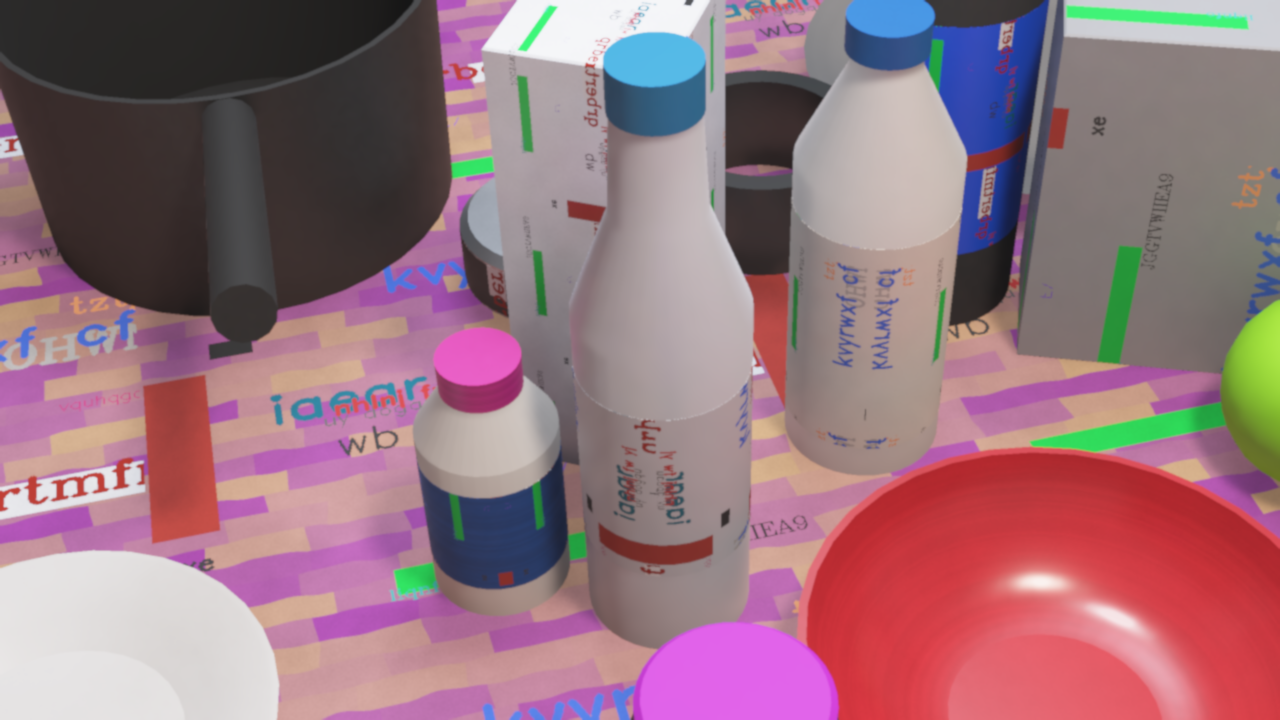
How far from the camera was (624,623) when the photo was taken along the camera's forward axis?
25.21 inches

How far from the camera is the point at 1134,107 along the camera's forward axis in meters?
0.667

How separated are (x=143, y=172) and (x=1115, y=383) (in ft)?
1.366

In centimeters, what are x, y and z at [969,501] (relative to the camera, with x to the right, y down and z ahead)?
(12.1, 5.2, 65.1)

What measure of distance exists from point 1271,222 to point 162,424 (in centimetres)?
45.6

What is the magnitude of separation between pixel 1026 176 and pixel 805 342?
0.687 feet

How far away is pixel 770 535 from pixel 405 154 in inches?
9.77

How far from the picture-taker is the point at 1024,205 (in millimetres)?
836

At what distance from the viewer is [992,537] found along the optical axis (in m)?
0.653

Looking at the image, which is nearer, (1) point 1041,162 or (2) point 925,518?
(2) point 925,518

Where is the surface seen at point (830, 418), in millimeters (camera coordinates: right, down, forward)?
(74, 23, 691)

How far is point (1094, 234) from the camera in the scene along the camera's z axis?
70.8cm

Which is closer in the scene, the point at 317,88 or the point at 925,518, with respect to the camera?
the point at 925,518

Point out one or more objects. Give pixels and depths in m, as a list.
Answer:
- bottle (873,250): 0.631 m

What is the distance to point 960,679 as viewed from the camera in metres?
0.624

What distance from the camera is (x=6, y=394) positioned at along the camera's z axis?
2.485 ft

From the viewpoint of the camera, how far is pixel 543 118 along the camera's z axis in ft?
1.983

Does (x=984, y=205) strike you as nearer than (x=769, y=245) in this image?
Yes
